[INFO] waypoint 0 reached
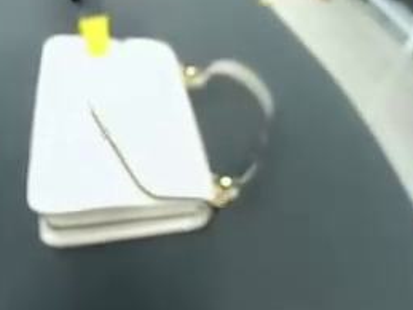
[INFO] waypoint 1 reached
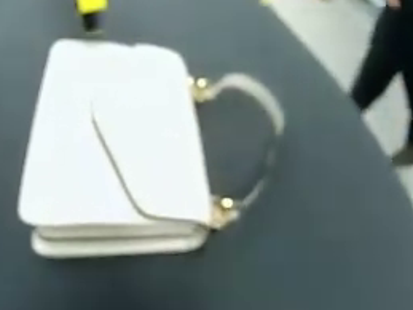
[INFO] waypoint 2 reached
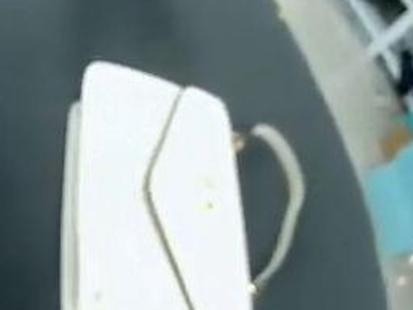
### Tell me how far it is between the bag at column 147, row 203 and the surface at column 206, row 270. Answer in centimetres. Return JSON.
{"estimate_cm": 6.1}

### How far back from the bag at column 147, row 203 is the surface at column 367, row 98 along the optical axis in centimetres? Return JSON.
{"estimate_cm": 214.2}

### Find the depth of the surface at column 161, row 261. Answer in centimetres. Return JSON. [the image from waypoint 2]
{"estimate_cm": 20.8}

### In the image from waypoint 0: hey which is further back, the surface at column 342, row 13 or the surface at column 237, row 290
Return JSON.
{"estimate": "surface at column 342, row 13"}

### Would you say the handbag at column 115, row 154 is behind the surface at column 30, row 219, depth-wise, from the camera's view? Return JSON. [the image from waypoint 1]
{"estimate": true}

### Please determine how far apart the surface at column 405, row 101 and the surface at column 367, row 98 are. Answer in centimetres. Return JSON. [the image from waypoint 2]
{"estimate_cm": 54.0}

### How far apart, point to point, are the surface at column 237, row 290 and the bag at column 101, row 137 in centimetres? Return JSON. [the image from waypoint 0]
{"estimate_cm": 15.8}

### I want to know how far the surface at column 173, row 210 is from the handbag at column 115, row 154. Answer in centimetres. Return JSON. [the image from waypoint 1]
{"estimate_cm": 5.8}

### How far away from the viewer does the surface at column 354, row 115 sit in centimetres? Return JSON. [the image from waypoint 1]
{"estimate_cm": 42.7}

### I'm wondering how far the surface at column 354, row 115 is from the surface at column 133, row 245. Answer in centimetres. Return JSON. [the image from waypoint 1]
{"estimate_cm": 33.8}

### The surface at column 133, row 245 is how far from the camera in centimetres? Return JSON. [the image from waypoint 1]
{"estimate_cm": 24.3}

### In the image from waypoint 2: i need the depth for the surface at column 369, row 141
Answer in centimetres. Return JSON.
{"estimate_cm": 208.7}

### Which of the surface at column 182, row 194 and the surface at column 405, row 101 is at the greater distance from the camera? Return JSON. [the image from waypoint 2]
{"estimate": "surface at column 405, row 101"}

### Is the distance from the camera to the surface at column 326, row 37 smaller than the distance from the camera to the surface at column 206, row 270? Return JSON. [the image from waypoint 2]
{"estimate": false}

